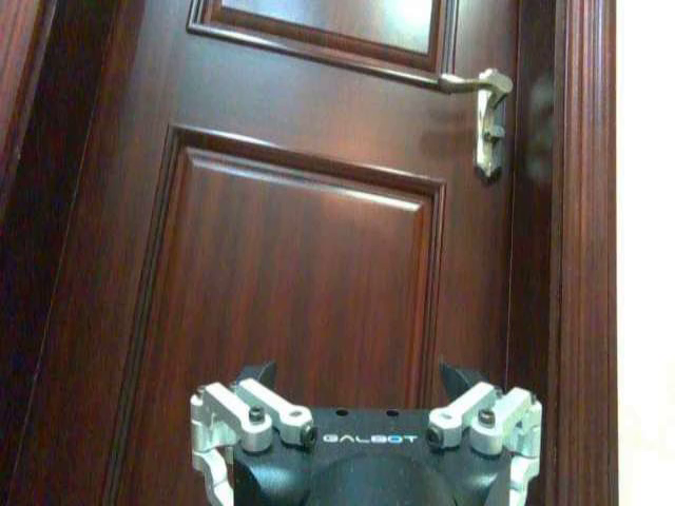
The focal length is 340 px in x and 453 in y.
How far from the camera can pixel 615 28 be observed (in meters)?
0.490

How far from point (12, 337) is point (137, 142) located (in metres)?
0.254

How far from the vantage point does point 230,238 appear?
1.747 feet

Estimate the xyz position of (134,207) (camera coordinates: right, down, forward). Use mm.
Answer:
(-319, -57, 524)

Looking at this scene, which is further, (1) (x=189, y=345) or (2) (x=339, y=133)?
(2) (x=339, y=133)

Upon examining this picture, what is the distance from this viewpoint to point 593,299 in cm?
43.6

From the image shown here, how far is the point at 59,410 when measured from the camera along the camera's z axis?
18.91 inches

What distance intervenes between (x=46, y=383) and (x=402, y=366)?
509 mm

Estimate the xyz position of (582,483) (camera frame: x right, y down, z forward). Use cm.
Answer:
(28.0, 19.9, 40.3)

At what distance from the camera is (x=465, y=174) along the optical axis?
57.2 centimetres

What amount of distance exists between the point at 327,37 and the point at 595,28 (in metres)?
0.400

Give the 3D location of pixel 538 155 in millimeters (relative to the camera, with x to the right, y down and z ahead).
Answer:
(293, -115, 518)

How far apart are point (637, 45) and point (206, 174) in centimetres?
66.8

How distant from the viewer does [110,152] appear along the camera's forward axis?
52.9 centimetres

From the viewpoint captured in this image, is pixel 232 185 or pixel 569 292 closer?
pixel 569 292

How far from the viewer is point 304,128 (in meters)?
0.561

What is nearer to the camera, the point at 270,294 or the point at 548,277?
the point at 548,277

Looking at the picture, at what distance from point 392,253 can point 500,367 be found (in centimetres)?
21.1

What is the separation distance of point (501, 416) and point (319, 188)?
1.462 feet

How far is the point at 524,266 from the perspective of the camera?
515 millimetres

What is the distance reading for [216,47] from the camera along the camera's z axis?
56.6 centimetres
